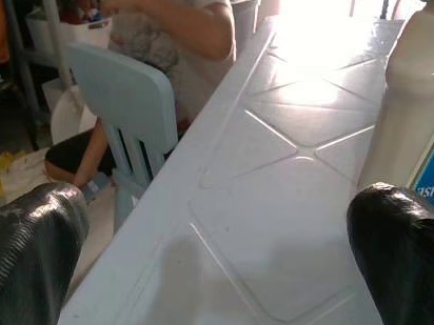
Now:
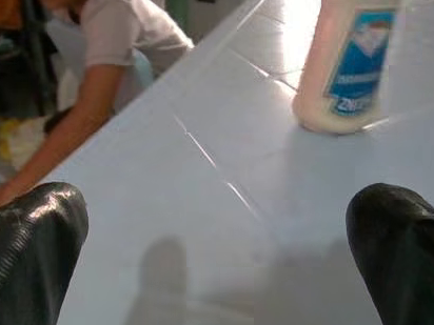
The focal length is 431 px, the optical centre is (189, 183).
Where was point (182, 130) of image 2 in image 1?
[201, 236]
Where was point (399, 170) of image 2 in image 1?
out of view
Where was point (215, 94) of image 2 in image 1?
[234, 171]
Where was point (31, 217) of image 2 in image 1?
on the gripper
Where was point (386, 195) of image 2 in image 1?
on the gripper
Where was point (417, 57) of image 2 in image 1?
out of view
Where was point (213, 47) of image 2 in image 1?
[222, 100]
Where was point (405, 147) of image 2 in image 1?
out of view
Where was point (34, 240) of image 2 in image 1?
on the gripper
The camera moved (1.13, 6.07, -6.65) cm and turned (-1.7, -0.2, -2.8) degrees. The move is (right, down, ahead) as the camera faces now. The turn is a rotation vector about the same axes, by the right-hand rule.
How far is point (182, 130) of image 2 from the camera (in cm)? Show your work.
Same point in image 1: (201, 236)
Lens distortion: small
Without the rotation = (201, 236) rotated by (1.7, 0.2, 2.8) degrees = (200, 224)
Shift in y = 224 - 130 = 94 px
Pixels from centre = 224 - 183 = 41 px
Depth = (focal length · move down - pixels from centre · move ahead) / shift = (431 · 6.07 - 41 · (-6.65)) / 94 = (2616.17 - (-272.65)) / 94 = 2888.82 / 94 = 30.7 cm
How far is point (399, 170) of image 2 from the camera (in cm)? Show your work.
Same point in image 1: out of view, so can't triangulate
Estimated depth ≈ 26.4 cm
